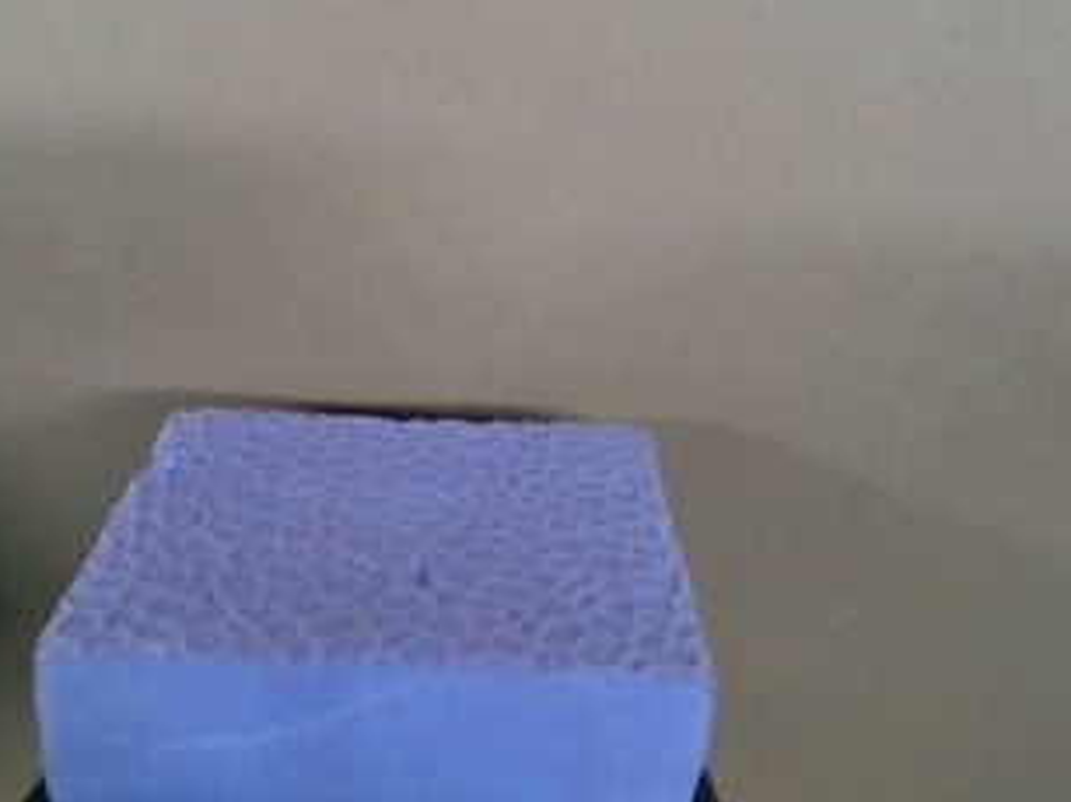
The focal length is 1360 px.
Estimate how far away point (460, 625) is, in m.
0.121
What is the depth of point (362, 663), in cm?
11.5
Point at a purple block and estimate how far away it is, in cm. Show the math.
Location: (376, 677)
Endpoints: (47, 759), (705, 759)
Apparent size = 705 − 47 = 658 px
Actual size ≈ 5.8 cm
Distance = focal length × actual size ÷ apparent size = 1360 × 5.8 ÷ 658 = 12.0 cm
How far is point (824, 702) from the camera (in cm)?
19.7
